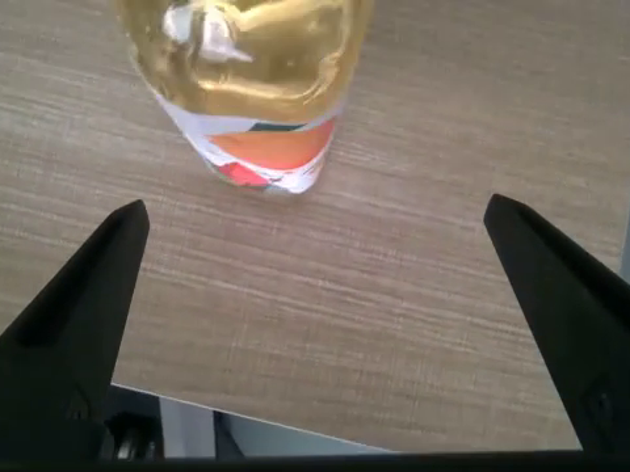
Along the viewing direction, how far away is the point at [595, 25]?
248 mm
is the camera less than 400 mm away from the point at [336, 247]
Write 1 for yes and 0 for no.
1
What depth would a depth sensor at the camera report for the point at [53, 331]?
73 mm
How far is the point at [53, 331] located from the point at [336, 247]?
159 mm
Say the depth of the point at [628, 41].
249 mm
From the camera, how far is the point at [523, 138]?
235 mm
